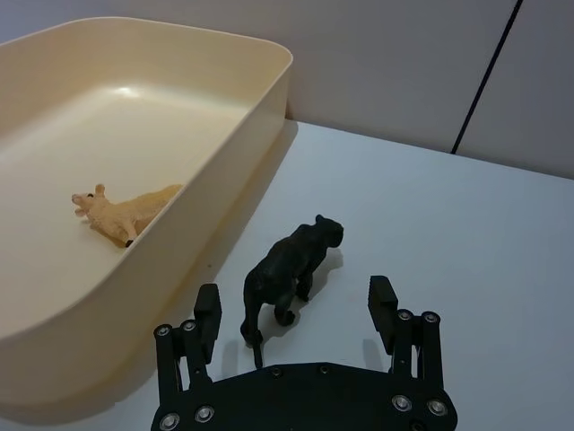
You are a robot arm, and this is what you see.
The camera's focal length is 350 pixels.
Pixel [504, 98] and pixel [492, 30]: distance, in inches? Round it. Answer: approx. 3 inches
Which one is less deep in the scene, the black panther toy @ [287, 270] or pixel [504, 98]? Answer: the black panther toy @ [287, 270]
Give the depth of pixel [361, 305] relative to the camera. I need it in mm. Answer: approx. 237 millimeters
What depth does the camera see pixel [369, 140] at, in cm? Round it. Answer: approx. 38 centimeters
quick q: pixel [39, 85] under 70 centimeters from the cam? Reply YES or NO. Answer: YES
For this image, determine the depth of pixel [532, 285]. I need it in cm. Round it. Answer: approx. 26 centimeters
